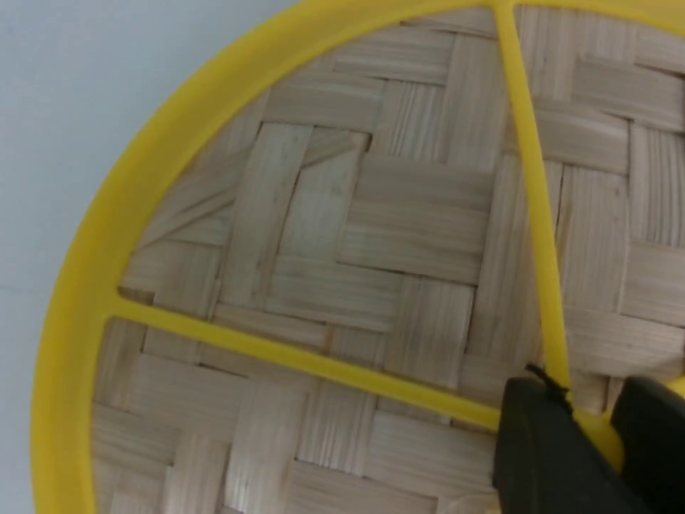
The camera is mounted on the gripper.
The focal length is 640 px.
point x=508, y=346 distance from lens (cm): 13.4
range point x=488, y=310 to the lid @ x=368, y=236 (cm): 3.0
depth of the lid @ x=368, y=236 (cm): 14.3
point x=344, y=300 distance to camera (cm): 14.0
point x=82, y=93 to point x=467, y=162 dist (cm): 14.1
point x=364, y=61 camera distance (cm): 15.7
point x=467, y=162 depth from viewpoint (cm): 14.5
